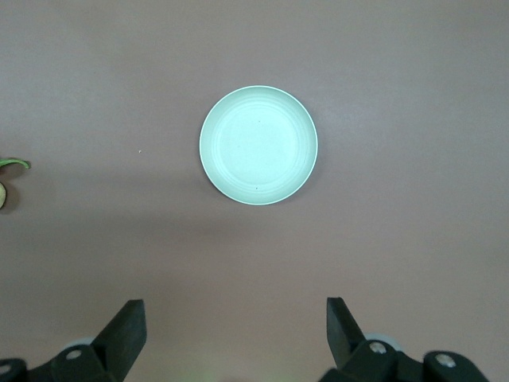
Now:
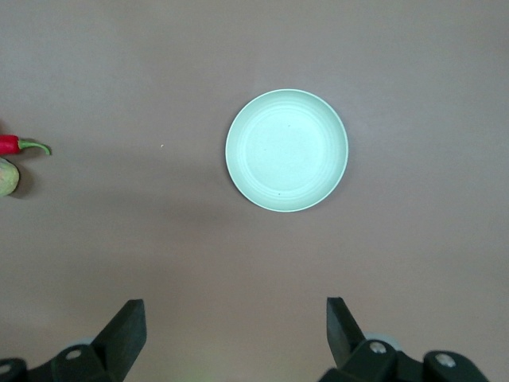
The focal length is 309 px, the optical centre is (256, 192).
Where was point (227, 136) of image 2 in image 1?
[200, 136]
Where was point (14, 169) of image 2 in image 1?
[1, 187]
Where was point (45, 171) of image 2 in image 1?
[30, 186]
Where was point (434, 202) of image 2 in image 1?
[408, 183]
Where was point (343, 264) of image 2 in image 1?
[326, 251]
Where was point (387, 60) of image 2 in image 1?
[348, 50]
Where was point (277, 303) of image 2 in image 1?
[265, 295]
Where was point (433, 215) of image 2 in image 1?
[408, 195]
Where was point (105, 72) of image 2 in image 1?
[79, 85]
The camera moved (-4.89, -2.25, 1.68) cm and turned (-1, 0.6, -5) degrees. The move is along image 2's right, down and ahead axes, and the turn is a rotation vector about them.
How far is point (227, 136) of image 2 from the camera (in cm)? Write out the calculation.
Same point in image 1: (200, 136)
Lens distortion: small
With the camera's turn undone = (200, 136) rotated by (1, -0.6, 5) degrees = (202, 125)
Parallax in x = 202 − 227 = -25 px
Pixels from centre = 202 − 256 = -54 px
Depth = (focal length × move right − pixels from centre × move ahead) ÷ parallax = (309 × (-4.89) − (-54) × 1.68) ÷ (-25) = (-1511.01 − (-90.72)) ÷ (-25) = -1420.29 ÷ (-25) = 56.8 cm
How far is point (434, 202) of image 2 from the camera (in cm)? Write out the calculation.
Same point in image 1: (408, 183)
Lens distortion: small
With the camera's turn undone = (408, 183) rotated by (1, -0.6, 5) degrees = (404, 191)
Parallax in x = 404 − 434 = -30 px
Pixels from centre = 404 − 256 = 148 px
Depth = (focal length × move right − pixels from centre × move ahead) ÷ parallax = (309 × (-4.89) − 148 × 1.68) ÷ (-30) = (-1511.01 − 248.64) ÷ (-30) = -1759.65 ÷ (-30) = 58.7 cm
